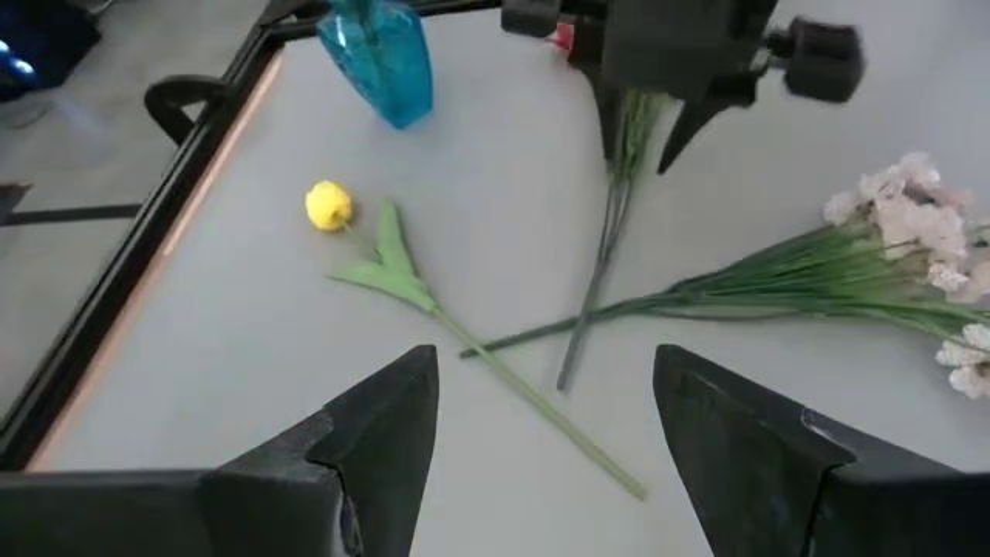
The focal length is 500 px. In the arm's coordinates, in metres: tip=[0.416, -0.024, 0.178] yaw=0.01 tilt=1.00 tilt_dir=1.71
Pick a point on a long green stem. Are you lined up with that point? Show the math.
Long green stem: at (532, 396)
Spot straight below the gripper: (592, 529)
Gap right in the image ≈ -0.026 m
Gap up in the image ≈ 0.070 m
Image right, in the arm's axes = (cos(yaw), sin(yaw)) = (cos(0.01), sin(0.01)) = (1.000, 0.010)
Image up, in the arm's axes = (-sin(yaw), cos(yaw)) = (-0.010, 1.000)
Move = gap right * image right + gap up * image up = -0.026 * (1.000, 0.010) + 0.070 * (-0.010, 1.000) = (-0.027, 0.070) m
Goal = tip + move = (0.416, -0.024) + (-0.027, 0.070) = (0.389, 0.046) m
Length of the move = sqrt((-0.027)^2 + 0.070^2) = 0.075 m
Lined up (within 0.02 m)? 0.075 >= 0.02, so no
